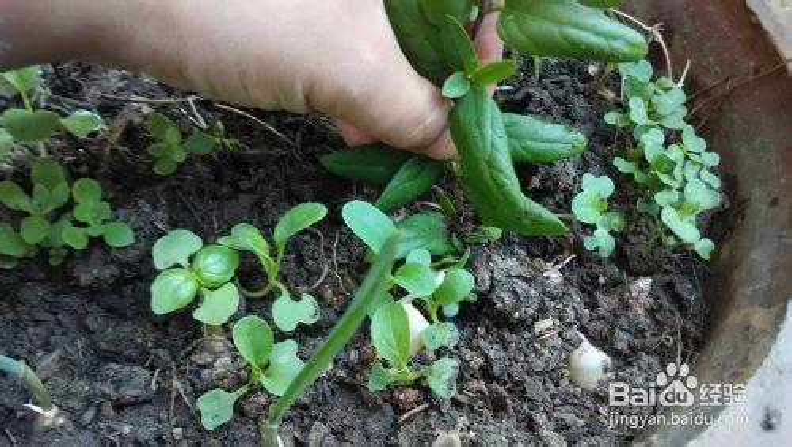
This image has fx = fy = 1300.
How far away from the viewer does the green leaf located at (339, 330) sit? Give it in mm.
The camera is 295 millimeters from the green leaf located at (339, 330).
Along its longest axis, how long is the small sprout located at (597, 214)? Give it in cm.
2.8 centimeters, roughly.
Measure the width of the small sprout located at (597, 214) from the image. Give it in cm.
Just about 1.4 centimeters.
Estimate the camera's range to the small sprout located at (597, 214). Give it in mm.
429 millimeters from the camera.
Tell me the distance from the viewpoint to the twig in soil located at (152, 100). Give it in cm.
I'd say 44.6 centimeters.
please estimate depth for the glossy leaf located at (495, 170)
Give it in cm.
The camera is 39.8 centimeters from the glossy leaf located at (495, 170).
